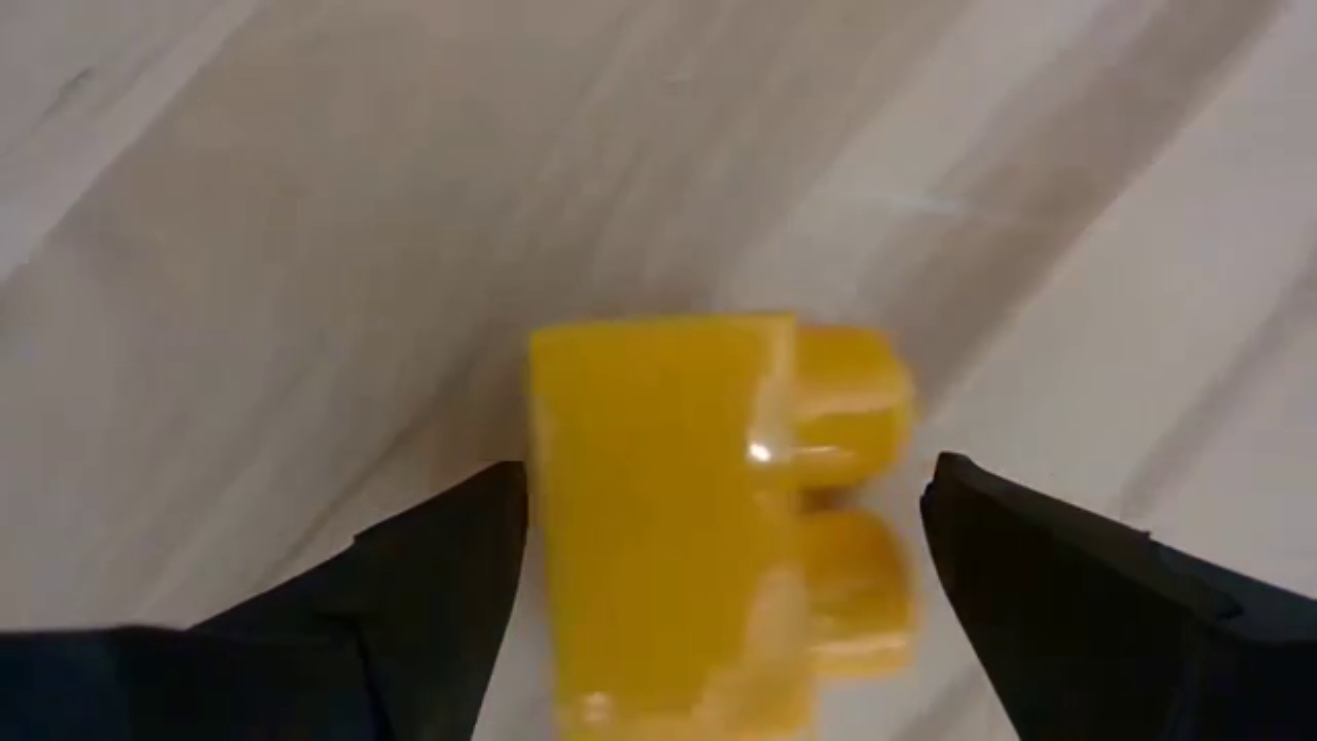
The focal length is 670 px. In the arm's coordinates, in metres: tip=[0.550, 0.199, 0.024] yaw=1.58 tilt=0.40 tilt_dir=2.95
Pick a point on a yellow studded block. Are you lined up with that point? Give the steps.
Yellow studded block: pixel (700, 523)
Going straight down, the gripper lands at: (725, 487)
Offset right in the image: about -0.007 m
Offset up in the image: about -0.003 m
Image right, in the arm's axes = (cos(yaw), sin(yaw)) = (cos(1.58), sin(1.58)) = (-0.009, 1.000)
Image up, in the arm's axes = (-sin(yaw), cos(yaw)) = (-1.000, -0.009)
Move = offset right * image right + offset up * image up = -0.007 * (-0.009, 1.000) + (-0.003) * (-1.000, -0.009) = (0.003, -0.007) m
Goal = tip + move = (0.550, 0.199) + (0.003, -0.007) = (0.553, 0.192) m
Distance to move = sqrt(0.003^2 + (-0.007)^2) = 0.008 m
Lined up (within 0.02 m)? 0.008 < 0.02, so yes
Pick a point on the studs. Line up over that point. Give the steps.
Studs: pixel (855, 420)
Going straight down, the gripper lands at: (725, 487)
Offset right in the image: about 0.018 m
Offset up in the image: about 0.011 m
Image right, in the arm's axes = (cos(yaw), sin(yaw)) = (cos(1.58), sin(1.58)) = (-0.009, 1.000)
Image up, in the arm's axes = (-sin(yaw), cos(yaw)) = (-1.000, -0.009)
Move = offset right * image right + offset up * image up = 0.018 * (-0.009, 1.000) + 0.011 * (-1.000, -0.009) = (-0.011, 0.018) m
Goal = tip + move = (0.550, 0.199) + (-0.011, 0.018) = (0.539, 0.217) m
Distance to move = sqrt((-0.011)^2 + 0.018^2) = 0.021 m
Lined up already (within 0.02 m)? 0.021 >= 0.02, so no
